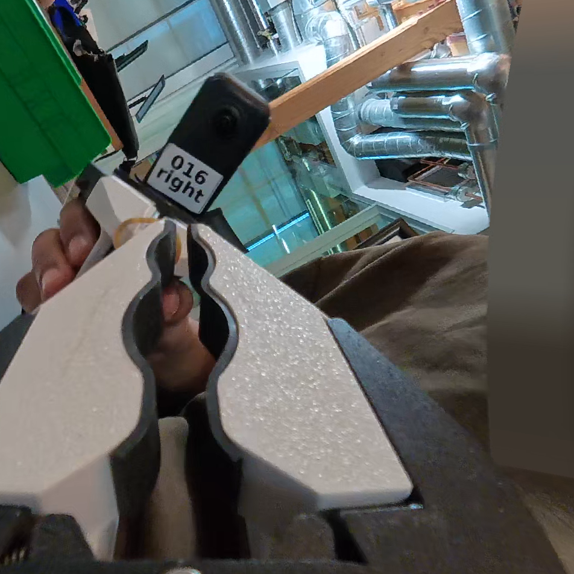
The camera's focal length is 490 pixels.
- the spot at [203, 181] camera distance: 0.292 meters.
- the spot at [38, 226] to the spot at [432, 272] dist: 0.342 meters.
- est. distance the spot at [165, 163] to the spot at [81, 389]: 0.235 meters.
- the spot at [1, 523] depth (from camera): 0.056 meters.
- distance the spot at [1, 523] to the spot at [203, 181]: 0.255 meters.
